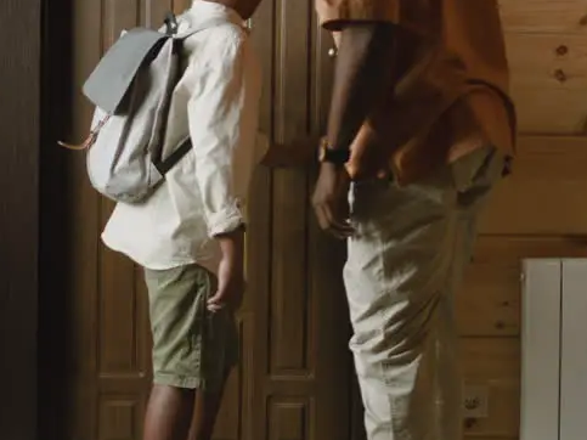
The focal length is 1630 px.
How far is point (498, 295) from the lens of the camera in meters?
3.73

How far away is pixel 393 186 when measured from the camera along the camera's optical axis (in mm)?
3033

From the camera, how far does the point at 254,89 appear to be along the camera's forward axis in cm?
330

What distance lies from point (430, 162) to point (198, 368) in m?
0.69

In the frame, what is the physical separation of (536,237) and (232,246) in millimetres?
827

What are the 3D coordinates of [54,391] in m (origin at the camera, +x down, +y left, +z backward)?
(0.40, 0.56, -3.79)

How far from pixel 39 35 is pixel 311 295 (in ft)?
2.86

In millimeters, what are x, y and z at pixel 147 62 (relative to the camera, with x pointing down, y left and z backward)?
(-322, 299, -3324)

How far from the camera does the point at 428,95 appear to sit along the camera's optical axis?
303cm

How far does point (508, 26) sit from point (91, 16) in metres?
0.95

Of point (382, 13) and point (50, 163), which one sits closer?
point (382, 13)

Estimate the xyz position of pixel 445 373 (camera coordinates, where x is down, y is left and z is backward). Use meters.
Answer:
(0.30, -0.30, -3.23)

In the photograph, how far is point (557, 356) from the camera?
3673 mm

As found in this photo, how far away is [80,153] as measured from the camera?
377 centimetres

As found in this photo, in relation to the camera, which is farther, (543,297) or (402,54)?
(543,297)

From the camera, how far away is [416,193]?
9.95ft

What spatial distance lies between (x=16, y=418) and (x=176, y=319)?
21.8 inches

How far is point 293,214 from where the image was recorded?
3.80 m

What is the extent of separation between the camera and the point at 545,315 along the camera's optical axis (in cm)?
365

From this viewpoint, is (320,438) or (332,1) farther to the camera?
(320,438)

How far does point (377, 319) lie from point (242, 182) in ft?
1.35
